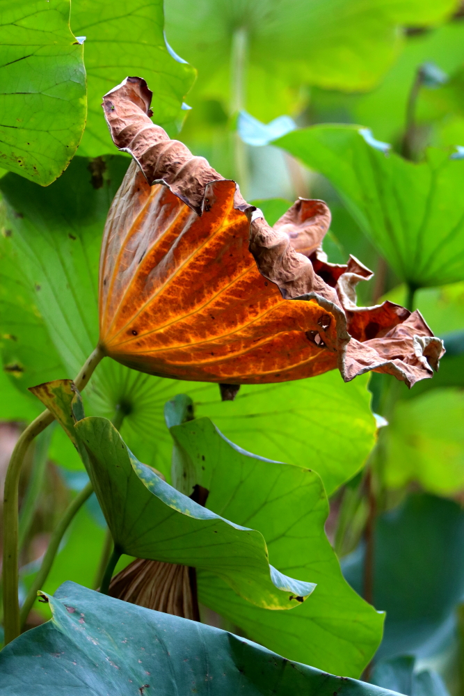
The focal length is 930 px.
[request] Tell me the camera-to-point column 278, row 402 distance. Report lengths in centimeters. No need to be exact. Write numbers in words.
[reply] one hundred centimetres
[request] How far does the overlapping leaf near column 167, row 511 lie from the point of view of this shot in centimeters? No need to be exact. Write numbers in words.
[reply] seventy-three centimetres
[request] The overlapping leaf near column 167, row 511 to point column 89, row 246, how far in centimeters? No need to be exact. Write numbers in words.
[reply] thirty-one centimetres
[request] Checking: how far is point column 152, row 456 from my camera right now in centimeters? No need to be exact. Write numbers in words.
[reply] one hundred four centimetres
